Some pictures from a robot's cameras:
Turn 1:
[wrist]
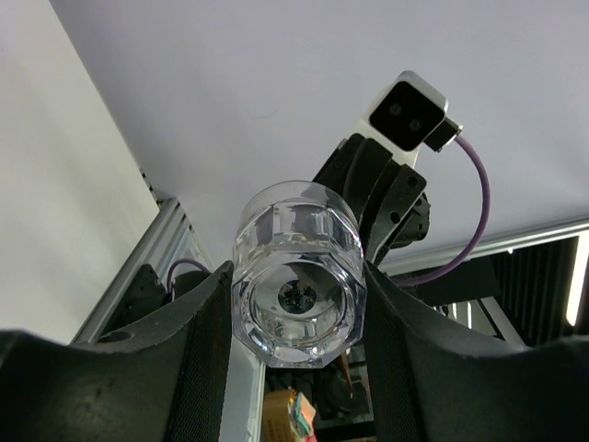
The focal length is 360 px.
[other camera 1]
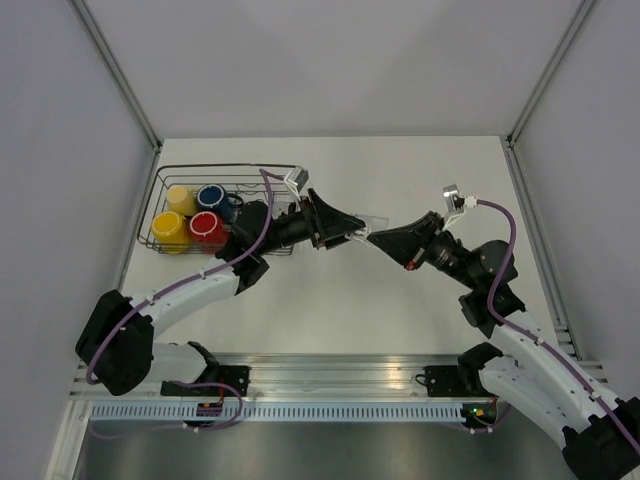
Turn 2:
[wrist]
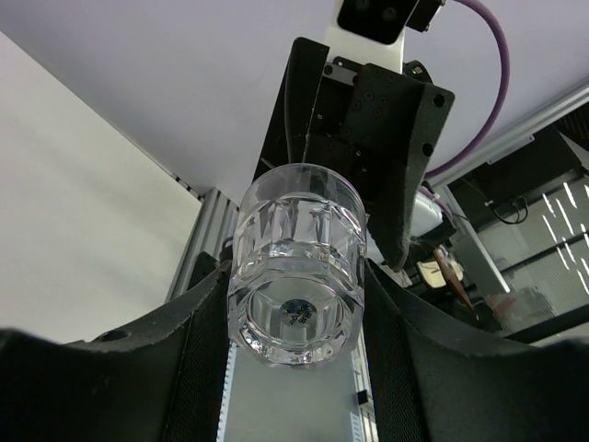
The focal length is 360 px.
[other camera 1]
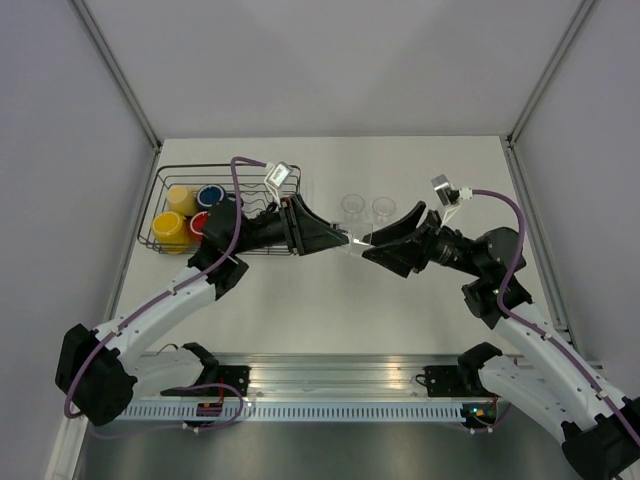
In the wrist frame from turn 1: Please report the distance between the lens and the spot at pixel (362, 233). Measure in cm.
about 20.9 centimetres
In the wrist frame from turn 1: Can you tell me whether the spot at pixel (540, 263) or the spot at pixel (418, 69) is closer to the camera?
the spot at pixel (418, 69)
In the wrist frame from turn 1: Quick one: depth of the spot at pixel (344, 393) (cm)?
about 392.6 centimetres
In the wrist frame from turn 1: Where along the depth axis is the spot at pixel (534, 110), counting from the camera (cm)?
about 65.9 centimetres
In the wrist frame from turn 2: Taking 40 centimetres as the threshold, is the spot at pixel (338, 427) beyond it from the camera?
yes
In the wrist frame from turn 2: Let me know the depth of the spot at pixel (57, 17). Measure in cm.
about 60.3 centimetres
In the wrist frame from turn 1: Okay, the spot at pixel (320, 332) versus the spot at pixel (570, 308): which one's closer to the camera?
the spot at pixel (320, 332)
